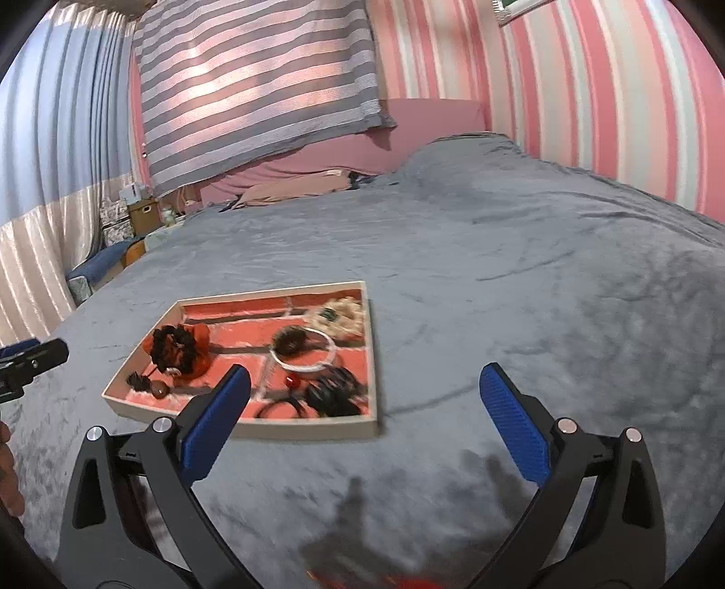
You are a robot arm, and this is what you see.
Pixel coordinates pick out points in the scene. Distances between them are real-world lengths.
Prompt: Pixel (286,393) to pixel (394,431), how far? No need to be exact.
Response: roughly 12 cm

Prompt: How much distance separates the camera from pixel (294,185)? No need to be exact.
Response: Looks like 153 cm.

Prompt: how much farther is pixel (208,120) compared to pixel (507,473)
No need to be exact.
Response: Looks like 125 cm.

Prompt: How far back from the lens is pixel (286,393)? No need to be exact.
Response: The depth is 27 cm.

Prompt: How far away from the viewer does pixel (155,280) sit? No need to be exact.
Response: Roughly 62 cm from the viewpoint.

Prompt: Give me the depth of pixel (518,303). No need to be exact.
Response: Somewhere near 34 cm.

